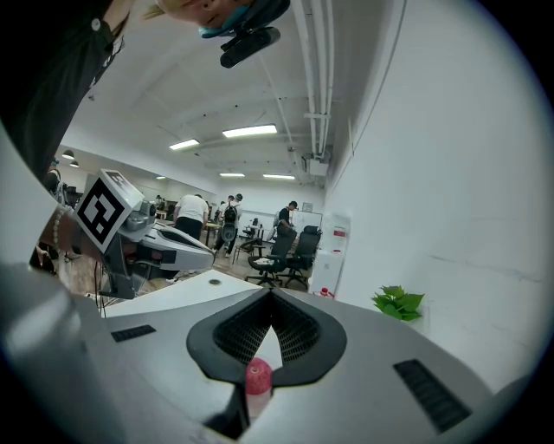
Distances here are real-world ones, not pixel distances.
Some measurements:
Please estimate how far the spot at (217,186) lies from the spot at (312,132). About 15.5 feet
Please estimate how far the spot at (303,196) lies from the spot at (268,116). About 9.5 feet
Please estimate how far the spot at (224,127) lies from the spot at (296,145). About 7.1 feet
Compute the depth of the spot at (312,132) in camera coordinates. About 6.7 feet
